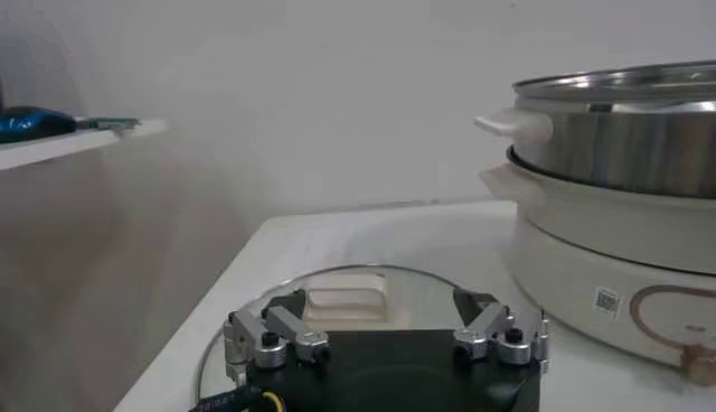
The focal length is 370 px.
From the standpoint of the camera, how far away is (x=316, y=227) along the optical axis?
643 mm

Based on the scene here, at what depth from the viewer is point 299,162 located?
69.0 centimetres

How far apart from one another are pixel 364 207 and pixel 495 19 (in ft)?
1.27

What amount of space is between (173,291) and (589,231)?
2.662 feet

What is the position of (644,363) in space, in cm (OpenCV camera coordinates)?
(22.9, 12.4, 29.4)

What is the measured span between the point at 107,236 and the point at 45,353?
15.93 inches

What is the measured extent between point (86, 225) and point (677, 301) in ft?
3.12

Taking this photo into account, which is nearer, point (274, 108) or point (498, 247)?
point (498, 247)

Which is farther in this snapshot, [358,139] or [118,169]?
[118,169]

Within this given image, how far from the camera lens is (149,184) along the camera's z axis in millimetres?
725

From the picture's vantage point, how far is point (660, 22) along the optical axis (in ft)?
1.89

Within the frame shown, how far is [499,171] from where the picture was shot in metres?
0.37

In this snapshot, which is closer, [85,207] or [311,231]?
[311,231]

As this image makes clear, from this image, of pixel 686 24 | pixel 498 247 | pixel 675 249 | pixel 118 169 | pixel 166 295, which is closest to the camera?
pixel 675 249

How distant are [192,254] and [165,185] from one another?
156 mm

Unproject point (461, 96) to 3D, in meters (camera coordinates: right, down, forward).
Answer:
(0.172, -0.193, 0.630)

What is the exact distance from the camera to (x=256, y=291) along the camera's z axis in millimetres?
466

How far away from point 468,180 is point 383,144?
0.17 meters

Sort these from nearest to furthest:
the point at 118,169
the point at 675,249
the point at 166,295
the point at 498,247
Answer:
the point at 675,249, the point at 498,247, the point at 118,169, the point at 166,295

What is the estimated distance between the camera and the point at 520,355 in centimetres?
14.9

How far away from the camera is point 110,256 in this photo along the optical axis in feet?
2.60

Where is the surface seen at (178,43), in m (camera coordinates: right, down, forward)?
(-0.316, -0.287, 0.629)

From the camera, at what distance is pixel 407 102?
63.8 centimetres
